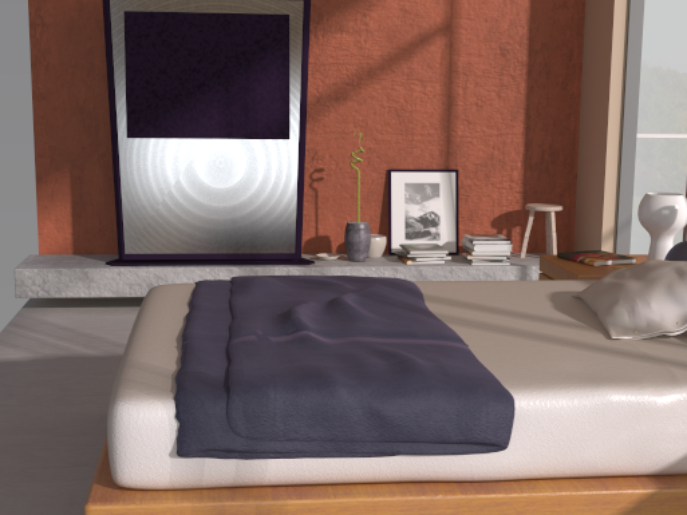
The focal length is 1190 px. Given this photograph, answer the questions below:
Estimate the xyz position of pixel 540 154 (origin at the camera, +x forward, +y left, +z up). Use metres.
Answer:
(7.82, -1.29, 0.67)

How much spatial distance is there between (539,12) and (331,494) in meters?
5.25

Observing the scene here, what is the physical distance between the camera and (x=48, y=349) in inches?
241

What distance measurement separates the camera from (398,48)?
25.0 feet

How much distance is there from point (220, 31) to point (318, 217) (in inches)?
53.6

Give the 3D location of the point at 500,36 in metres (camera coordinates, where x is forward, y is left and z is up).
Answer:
(7.69, -1.01, 1.41)

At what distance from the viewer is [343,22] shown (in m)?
7.57

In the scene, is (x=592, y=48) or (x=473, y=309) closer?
(x=473, y=309)

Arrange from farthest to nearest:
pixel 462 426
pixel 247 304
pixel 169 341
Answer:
pixel 247 304 → pixel 169 341 → pixel 462 426

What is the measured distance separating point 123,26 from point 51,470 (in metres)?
3.54

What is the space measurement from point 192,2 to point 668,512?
4818mm

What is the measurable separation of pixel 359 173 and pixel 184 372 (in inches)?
168

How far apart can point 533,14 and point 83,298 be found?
11.1 ft

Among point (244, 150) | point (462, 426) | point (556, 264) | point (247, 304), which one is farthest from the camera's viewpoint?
point (244, 150)

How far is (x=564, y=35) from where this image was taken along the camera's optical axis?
25.3 ft

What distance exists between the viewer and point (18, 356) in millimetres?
5968

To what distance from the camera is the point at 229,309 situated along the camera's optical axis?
418cm

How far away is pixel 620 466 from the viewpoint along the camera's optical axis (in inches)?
126

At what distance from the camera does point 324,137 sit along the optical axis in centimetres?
766

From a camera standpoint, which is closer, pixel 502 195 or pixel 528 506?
pixel 528 506

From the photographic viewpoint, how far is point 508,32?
769cm

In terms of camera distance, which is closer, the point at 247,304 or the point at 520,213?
the point at 247,304

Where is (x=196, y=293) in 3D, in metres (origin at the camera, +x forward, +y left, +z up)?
(4.46, 0.55, -0.14)
